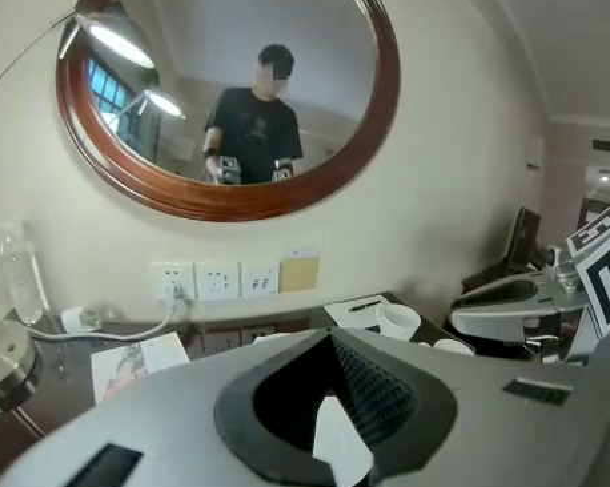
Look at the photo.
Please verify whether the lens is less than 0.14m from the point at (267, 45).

no

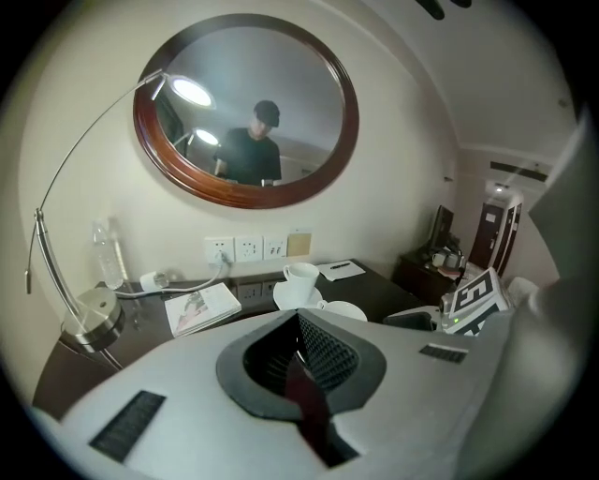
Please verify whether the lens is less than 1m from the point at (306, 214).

yes

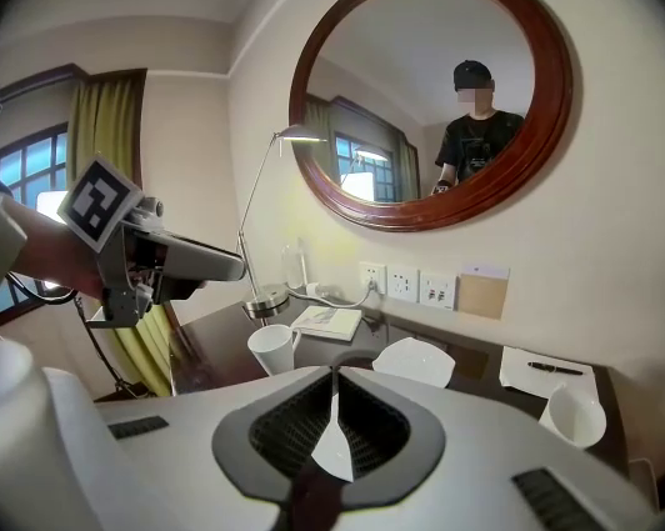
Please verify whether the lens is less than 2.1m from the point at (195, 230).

yes

